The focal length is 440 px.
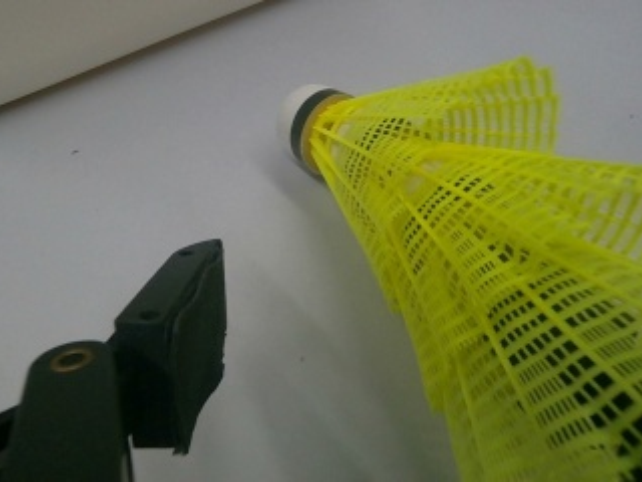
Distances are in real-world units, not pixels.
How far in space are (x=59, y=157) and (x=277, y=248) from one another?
0.10 m

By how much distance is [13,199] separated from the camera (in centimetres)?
15.1

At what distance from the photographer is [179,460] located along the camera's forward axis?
0.10 meters

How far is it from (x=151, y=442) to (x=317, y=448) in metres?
0.05

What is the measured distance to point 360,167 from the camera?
104mm

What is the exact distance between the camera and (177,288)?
77 millimetres

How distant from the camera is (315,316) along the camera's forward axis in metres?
0.12

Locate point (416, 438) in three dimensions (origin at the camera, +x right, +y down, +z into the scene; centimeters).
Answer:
(2.3, 4.7, 10.3)

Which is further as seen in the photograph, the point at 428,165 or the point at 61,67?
the point at 61,67

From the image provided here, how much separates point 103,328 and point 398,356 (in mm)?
82

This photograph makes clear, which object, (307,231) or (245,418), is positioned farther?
(307,231)

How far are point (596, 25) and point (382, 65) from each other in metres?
0.11

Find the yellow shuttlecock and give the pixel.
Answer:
(512, 302)

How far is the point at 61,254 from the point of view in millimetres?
137

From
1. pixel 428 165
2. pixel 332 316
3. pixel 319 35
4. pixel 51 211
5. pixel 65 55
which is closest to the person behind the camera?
pixel 428 165

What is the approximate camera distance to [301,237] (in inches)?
5.43

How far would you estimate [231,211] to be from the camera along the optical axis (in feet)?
0.47

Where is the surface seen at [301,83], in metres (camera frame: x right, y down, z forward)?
(-0.008, -0.067, 0.185)
